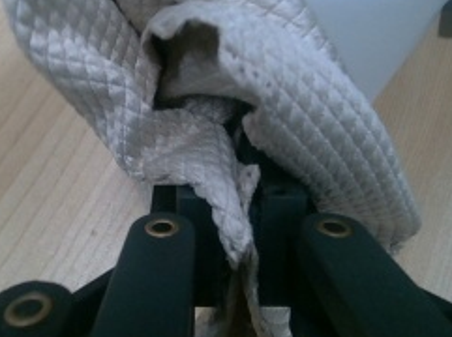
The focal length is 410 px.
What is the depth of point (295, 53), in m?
0.075
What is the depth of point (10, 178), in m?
0.181
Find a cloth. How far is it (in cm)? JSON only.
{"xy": [164, 23], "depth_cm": 8.2}
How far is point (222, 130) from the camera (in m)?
0.093
